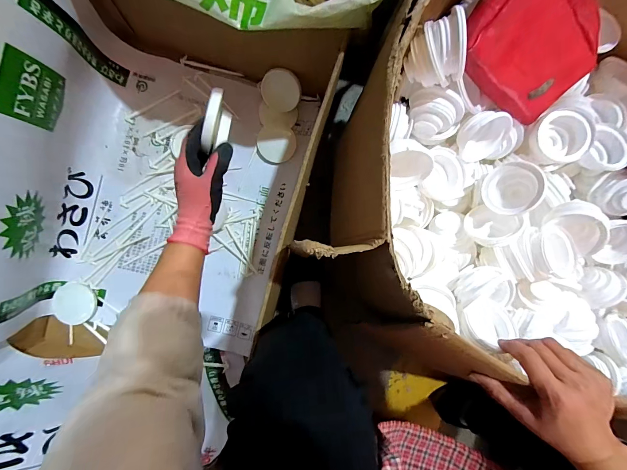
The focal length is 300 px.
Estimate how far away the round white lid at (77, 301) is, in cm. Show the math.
Edge pixels: (51, 304), (97, 304)
Actual size ≈ 9.2 cm
Size in pixels = 97 − 51 = 46 px
Distance = focal length × actual size ÷ size in pixels = 300 × 9.2 ÷ 46 = 60.0 cm
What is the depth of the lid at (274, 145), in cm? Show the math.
Edge pixels: (256, 145), (296, 145)
Actual size ≈ 8.7 cm
Size in pixels = 296 − 256 = 40 px
Distance = focal length × actual size ÷ size in pixels = 300 × 8.7 ÷ 40 = 65.2 cm
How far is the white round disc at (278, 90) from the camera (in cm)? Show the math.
Edge pixels: (280, 68), (280, 113)
Actual size ≈ 9.1 cm
Size in pixels = 113 − 68 = 45 px
Distance = focal length × actual size ÷ size in pixels = 300 × 9.1 ÷ 45 = 60.7 cm
